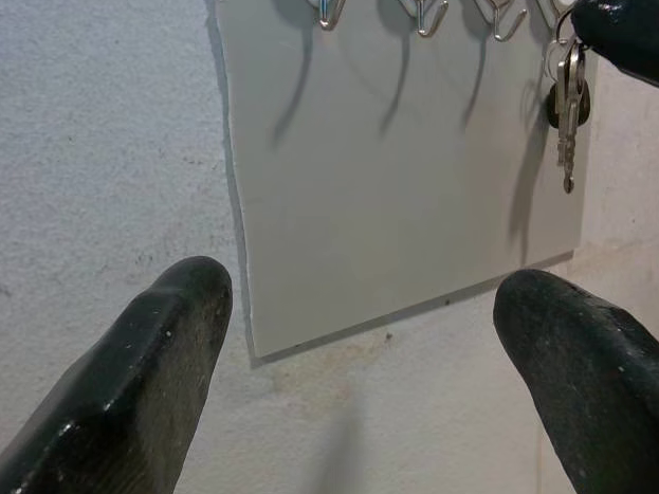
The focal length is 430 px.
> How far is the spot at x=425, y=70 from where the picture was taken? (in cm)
Close to 24.5 centimetres.
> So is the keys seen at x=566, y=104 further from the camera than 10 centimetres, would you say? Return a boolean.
True
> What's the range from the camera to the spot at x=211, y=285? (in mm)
Close to 90 millimetres.
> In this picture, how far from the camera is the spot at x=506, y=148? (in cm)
Close to 29.2 centimetres.
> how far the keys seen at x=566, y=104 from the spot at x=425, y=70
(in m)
About 0.079 metres apart.
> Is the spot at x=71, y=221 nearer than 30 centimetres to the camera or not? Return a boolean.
True
